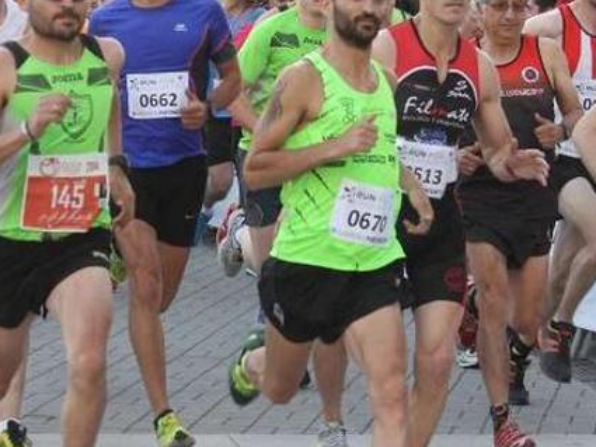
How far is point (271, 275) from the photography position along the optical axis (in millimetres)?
12929

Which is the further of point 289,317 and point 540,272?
point 540,272

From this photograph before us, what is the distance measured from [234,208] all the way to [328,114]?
11.5 meters

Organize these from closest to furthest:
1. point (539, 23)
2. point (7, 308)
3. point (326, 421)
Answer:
point (7, 308), point (326, 421), point (539, 23)

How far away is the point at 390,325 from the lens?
12279mm

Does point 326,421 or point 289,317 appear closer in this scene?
point 289,317

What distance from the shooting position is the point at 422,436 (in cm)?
1327

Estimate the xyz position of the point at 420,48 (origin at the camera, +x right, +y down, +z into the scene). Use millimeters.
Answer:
(435, -625, 14030)

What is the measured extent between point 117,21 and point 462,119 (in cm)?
247

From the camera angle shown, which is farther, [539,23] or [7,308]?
[539,23]

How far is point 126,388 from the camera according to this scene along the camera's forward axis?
722 inches

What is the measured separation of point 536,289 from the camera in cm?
1721

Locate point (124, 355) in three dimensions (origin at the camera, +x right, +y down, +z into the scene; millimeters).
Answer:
(-893, 677, 20187)

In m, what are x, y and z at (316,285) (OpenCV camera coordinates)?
(0.06, 0.20, 12.62)

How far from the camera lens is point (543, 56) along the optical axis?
17053 mm

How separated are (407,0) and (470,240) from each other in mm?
5199

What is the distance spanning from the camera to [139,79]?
1605cm

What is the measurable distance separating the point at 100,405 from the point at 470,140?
199 inches

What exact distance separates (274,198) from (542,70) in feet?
4.25

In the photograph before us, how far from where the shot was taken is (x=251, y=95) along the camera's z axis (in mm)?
17719

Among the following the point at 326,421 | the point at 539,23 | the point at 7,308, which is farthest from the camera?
the point at 539,23

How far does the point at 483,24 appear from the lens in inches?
662

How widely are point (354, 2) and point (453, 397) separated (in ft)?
19.3
